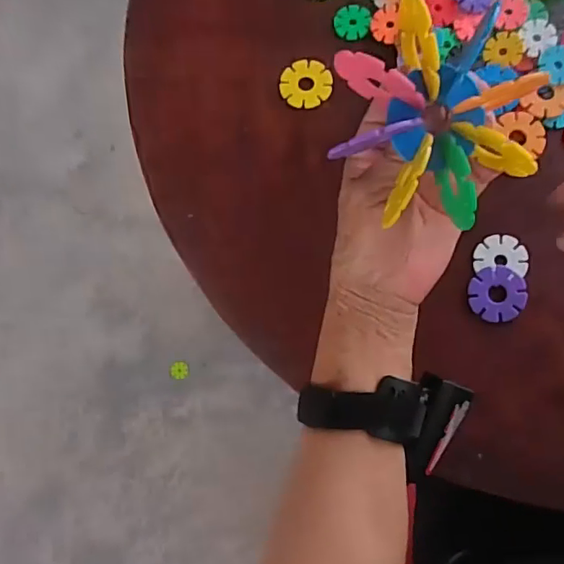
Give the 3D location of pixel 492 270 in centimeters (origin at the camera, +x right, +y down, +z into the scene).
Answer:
(16.2, -0.7, 38.1)

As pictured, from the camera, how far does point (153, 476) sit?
2.945 feet

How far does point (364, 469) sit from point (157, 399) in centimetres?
72.9

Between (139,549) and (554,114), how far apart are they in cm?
86.9

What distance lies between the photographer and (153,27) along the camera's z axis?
49.2 centimetres

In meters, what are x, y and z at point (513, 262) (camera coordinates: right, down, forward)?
(0.179, -0.013, 0.383)

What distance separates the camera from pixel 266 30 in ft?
1.589

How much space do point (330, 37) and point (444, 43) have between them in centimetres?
9.6

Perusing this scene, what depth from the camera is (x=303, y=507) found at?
0.267 metres

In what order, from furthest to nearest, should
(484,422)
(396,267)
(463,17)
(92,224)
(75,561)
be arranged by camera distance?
(92,224)
(75,561)
(463,17)
(484,422)
(396,267)

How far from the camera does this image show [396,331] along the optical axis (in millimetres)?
286

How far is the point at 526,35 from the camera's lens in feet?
1.413

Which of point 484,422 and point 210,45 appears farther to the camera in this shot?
point 210,45

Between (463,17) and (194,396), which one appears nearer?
(463,17)

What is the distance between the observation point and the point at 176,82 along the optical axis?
477 mm

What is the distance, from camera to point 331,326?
0.290m

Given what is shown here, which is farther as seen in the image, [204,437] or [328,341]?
[204,437]

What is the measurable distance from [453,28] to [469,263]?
199 mm

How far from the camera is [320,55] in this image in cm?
46.8

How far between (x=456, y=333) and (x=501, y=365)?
41mm

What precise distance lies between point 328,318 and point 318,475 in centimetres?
8.9

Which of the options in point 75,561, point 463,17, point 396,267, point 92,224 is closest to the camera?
point 396,267

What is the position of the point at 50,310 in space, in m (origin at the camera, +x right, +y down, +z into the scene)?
(-0.430, 0.067, 1.029)
